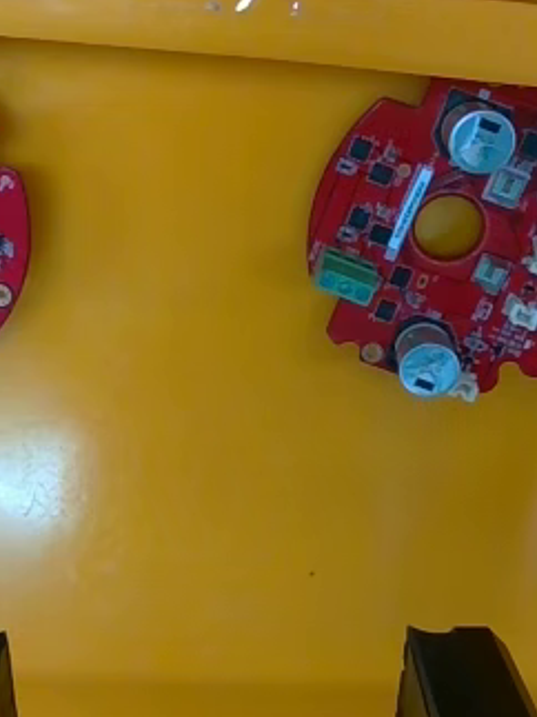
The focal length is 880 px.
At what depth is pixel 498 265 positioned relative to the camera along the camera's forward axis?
0.793 ft

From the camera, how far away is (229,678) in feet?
1.06

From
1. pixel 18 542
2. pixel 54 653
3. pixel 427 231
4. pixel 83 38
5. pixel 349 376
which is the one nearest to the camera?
pixel 83 38

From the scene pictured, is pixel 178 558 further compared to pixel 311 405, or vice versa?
pixel 178 558

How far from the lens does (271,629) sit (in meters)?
0.32

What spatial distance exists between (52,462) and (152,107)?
11.6 cm

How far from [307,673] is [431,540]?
70 millimetres

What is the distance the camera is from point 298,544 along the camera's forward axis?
0.975 ft

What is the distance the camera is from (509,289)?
0.24 m

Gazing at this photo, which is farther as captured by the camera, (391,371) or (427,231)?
(391,371)

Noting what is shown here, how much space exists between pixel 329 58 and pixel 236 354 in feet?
0.38

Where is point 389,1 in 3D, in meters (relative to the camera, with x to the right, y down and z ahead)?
(0.022, -0.065, 0.153)

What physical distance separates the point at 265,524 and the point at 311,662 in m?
0.07

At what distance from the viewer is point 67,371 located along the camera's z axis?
0.842 ft

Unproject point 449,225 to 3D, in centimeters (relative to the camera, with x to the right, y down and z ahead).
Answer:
(5.0, -3.7, 24.2)

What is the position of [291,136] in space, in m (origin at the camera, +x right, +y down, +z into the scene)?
(0.006, -0.059, 0.229)

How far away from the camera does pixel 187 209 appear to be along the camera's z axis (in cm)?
23.5

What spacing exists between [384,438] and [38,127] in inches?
5.54

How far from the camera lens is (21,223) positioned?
21.7 centimetres

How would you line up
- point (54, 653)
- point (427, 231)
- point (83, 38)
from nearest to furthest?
point (83, 38)
point (427, 231)
point (54, 653)

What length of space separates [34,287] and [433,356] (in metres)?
0.11

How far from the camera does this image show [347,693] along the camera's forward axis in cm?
33.4
